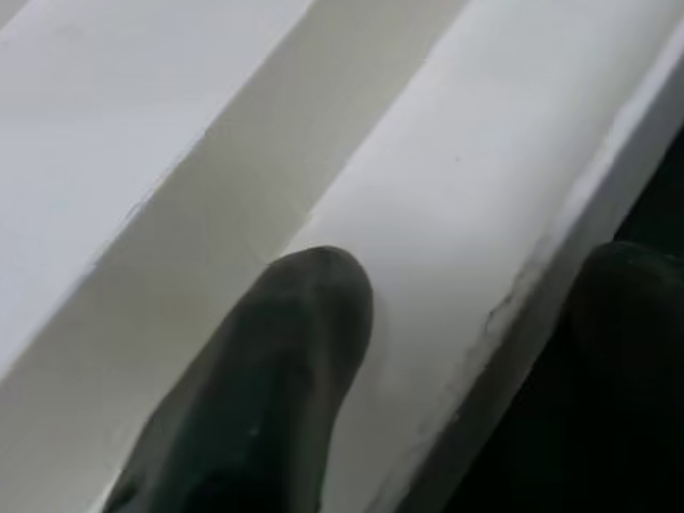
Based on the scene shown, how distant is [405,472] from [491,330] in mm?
22

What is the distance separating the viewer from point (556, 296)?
3.56 inches

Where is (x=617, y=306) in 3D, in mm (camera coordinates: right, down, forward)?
(34, 6, 77)

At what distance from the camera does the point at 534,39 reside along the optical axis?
135 millimetres

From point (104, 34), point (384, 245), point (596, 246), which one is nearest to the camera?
point (596, 246)

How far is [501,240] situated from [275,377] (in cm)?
5.9

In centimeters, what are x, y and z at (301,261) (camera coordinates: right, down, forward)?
(-0.5, 0.1, 9.2)

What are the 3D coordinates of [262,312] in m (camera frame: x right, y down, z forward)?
(-0.009, 0.006, 0.074)

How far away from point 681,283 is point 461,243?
0.047 m

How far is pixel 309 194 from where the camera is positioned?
13.4cm

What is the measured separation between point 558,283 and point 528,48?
66 millimetres

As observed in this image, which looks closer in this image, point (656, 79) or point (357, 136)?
point (656, 79)

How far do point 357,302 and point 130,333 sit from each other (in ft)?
0.138

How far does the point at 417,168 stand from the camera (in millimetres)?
131

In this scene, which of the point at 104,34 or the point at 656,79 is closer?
the point at 656,79

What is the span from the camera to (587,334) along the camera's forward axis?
8.2cm

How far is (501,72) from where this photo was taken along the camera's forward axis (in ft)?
0.441

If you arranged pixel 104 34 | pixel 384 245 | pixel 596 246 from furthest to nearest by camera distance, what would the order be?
pixel 104 34 → pixel 384 245 → pixel 596 246

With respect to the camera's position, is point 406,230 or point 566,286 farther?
point 406,230

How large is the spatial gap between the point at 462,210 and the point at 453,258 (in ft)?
0.035

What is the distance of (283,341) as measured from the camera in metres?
0.069

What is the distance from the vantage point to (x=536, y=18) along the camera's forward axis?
13.8 cm

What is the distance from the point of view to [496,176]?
12.1 centimetres
